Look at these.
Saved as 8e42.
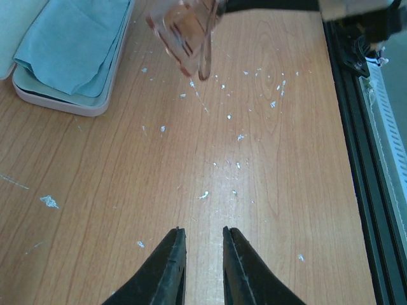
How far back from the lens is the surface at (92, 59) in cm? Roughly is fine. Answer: Approximately 22 centimetres
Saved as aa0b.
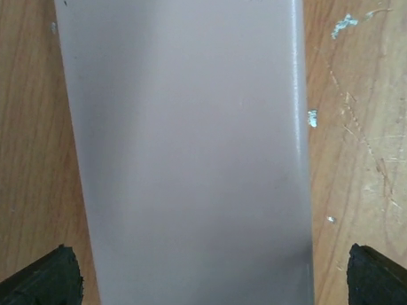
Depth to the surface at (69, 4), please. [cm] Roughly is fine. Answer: Approximately 9 centimetres
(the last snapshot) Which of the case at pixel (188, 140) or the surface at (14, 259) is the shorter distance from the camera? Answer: The case at pixel (188, 140)
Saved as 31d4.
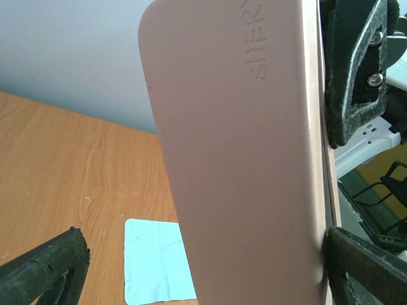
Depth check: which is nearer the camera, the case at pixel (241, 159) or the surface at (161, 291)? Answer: The case at pixel (241, 159)
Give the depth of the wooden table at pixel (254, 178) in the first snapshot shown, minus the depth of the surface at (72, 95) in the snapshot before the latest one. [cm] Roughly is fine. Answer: 16 centimetres
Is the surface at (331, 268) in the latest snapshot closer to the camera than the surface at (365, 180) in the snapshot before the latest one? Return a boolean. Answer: True
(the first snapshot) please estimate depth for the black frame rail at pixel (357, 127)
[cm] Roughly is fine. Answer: Approximately 37 centimetres
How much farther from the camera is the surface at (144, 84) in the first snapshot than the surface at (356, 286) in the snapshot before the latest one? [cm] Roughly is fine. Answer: 16 centimetres
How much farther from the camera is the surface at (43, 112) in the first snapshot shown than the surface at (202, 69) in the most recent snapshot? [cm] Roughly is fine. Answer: 11 centimetres
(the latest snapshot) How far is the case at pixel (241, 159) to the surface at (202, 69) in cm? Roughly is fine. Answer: Approximately 4 centimetres
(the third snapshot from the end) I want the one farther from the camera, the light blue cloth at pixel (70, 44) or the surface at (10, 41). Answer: The light blue cloth at pixel (70, 44)
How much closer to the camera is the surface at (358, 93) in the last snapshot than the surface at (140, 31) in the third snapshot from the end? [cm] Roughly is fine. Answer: 14 centimetres
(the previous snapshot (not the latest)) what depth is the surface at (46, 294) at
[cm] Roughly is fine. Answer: Approximately 8 centimetres
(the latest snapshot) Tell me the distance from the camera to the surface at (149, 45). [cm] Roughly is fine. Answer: Approximately 10 centimetres
